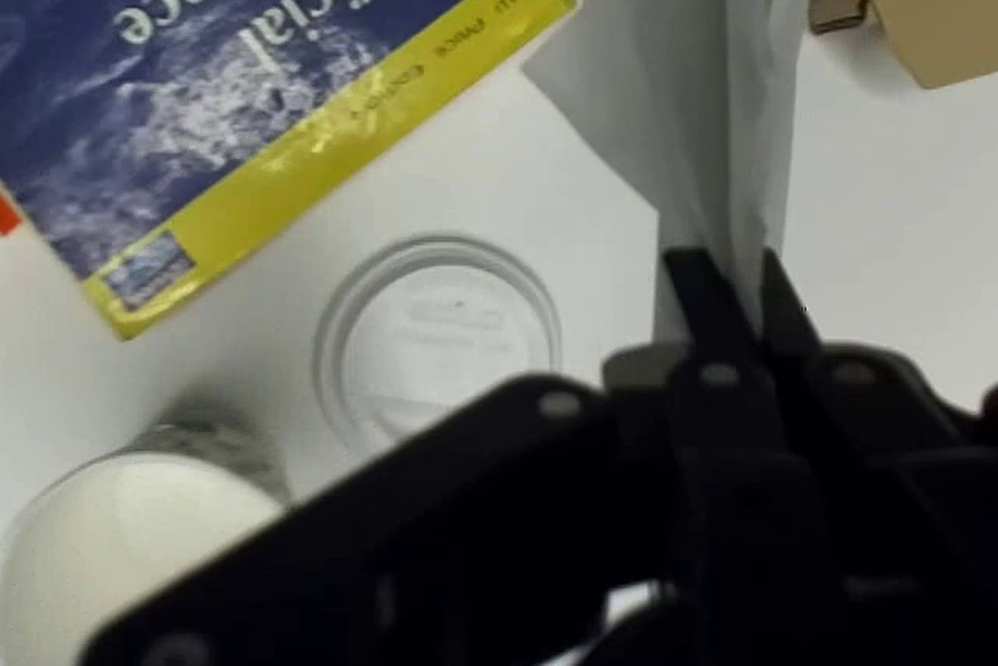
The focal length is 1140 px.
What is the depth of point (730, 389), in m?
0.125
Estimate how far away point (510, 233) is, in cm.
42.5
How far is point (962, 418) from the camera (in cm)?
12.7
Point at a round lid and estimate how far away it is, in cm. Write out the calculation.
Position in the image: (440, 326)
Edges: (317, 382), (535, 278)
Apparent size = √((535 − 317)² + (382 − 278)²) = 242 px
Physical size ≈ 8.7 cm
Distance from the camera = focal length × physical size / apparent size = 1140 × 8.7 / 242 = 41.0 cm
